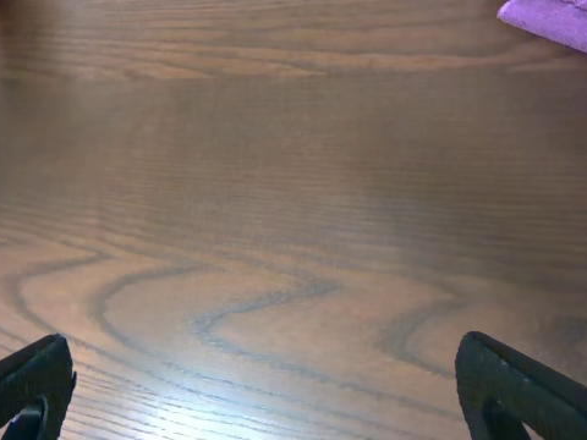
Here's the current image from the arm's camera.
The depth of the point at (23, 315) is 33 cm.
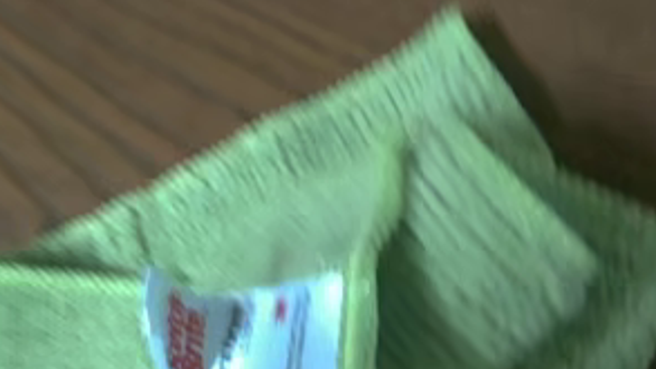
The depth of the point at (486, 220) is 14 cm.
